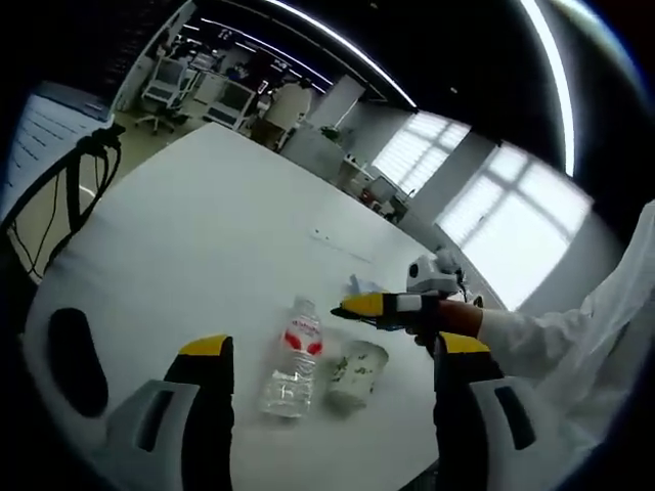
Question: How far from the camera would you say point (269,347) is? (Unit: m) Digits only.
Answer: 0.25

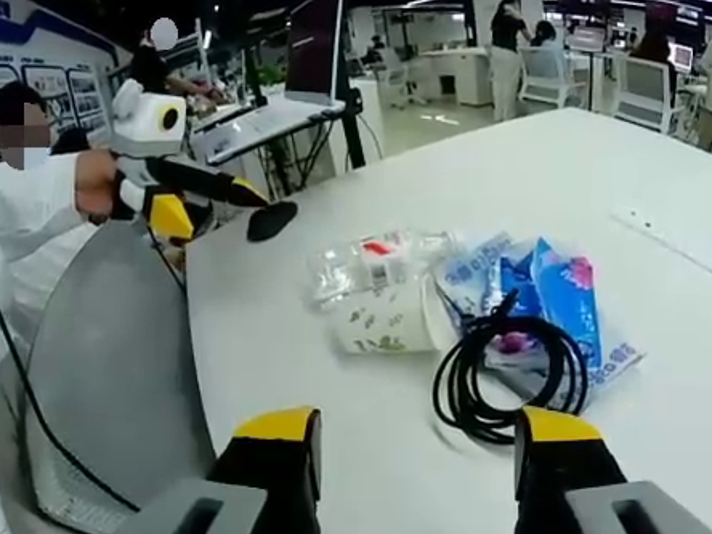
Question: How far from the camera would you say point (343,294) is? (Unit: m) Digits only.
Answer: 0.36

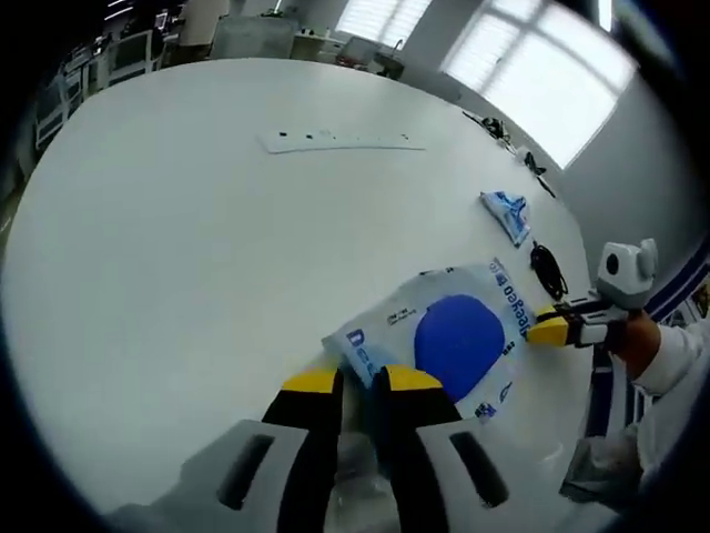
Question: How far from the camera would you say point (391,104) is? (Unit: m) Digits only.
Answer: 0.49

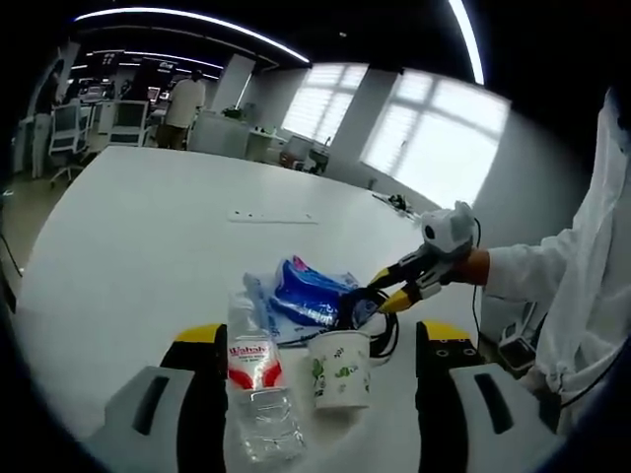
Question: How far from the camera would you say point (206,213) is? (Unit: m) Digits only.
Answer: 0.40

